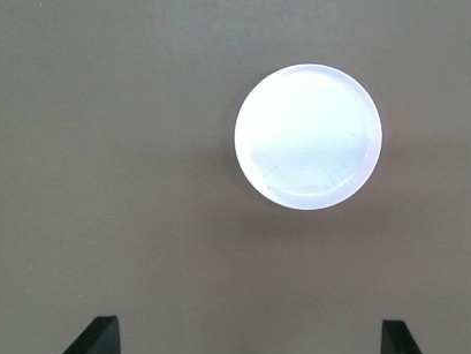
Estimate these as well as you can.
Operator: The white plate at (308, 128) — how wide is it in reality? Roughly is fine.
Robot: About 18 cm
